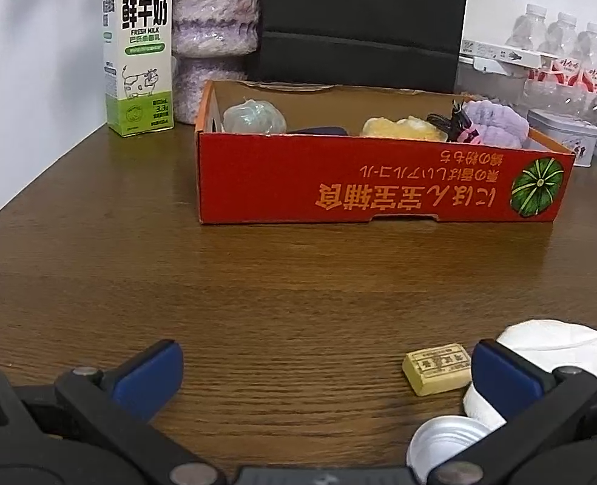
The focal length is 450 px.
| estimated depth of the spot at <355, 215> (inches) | 13.6 |
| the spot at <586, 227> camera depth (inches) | 14.9 |
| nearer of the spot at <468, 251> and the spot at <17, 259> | spot at <17, 259> |
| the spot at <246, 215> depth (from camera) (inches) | 13.0 |
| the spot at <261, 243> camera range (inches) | 12.4 |
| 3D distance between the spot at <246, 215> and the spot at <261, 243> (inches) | 1.1 |
